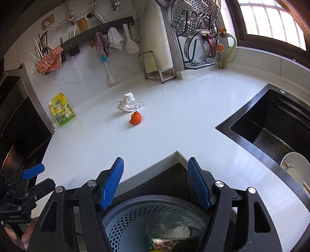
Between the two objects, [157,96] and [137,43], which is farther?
[137,43]

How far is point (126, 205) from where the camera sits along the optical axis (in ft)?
0.718

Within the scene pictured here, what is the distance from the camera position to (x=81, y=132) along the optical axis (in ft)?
1.287

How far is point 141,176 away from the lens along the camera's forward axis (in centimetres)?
20.8

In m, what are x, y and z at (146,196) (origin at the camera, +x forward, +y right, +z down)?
(0.226, -0.020, 0.136)

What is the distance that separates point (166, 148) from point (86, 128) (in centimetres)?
34.7

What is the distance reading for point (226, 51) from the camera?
0.457 m

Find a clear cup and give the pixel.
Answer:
(156, 229)

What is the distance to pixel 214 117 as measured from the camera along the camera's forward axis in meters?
0.254

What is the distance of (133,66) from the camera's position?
0.628m

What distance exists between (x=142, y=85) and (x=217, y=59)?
17.83 inches

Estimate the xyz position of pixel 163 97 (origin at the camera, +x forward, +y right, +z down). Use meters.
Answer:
(0.407, 0.029, -0.123)

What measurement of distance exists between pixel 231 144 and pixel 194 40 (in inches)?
16.58

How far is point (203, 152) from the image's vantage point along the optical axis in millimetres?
193

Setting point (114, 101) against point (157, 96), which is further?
point (114, 101)

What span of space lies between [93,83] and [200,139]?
64.1 cm

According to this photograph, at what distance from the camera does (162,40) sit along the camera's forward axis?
1.212 feet

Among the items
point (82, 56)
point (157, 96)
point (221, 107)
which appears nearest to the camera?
point (221, 107)
